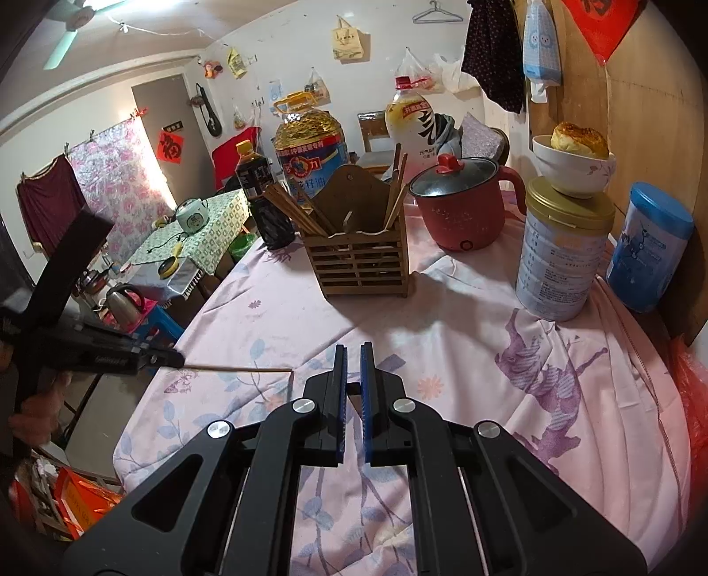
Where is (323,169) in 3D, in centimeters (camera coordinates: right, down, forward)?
(-7.0, -25.4, 56.8)

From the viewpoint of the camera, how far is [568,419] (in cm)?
20.3

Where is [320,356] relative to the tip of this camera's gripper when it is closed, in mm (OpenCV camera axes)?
(-49, 66, 241)

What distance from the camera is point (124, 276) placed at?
1.525 metres

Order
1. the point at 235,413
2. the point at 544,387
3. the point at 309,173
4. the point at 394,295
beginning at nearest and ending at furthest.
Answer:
the point at 544,387
the point at 235,413
the point at 394,295
the point at 309,173

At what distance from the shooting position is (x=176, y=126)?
2.125 metres

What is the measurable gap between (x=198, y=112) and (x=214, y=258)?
2.124m

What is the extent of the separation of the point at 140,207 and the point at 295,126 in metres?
2.282

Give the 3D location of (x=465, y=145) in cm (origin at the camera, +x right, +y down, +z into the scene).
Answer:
(46.5, -58.1, 97.6)

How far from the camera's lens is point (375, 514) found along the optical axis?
7.74 inches

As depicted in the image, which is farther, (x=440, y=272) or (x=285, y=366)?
(x=440, y=272)

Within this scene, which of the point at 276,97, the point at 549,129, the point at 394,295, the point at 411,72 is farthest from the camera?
the point at 276,97

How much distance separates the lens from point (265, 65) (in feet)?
6.406

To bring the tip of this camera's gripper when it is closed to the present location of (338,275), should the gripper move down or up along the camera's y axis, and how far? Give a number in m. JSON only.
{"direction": "up", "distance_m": 0.049}

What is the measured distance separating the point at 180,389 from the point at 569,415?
553mm

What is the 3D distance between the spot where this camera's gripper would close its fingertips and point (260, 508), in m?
0.093

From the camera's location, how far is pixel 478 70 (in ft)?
2.689

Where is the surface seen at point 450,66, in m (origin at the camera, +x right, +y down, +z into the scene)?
(0.783, -1.778, 1.605)

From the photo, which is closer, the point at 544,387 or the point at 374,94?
the point at 544,387

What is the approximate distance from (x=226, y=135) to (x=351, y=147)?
147.8cm

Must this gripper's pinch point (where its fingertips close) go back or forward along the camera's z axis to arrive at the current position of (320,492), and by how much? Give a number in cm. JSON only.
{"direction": "forward", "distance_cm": 9.5}

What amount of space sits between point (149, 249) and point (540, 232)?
7.744 ft

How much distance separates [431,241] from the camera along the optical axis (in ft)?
1.704

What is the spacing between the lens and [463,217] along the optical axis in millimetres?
402

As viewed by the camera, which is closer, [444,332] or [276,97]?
[444,332]

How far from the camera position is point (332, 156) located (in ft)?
1.833

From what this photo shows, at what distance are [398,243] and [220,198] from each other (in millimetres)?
2000
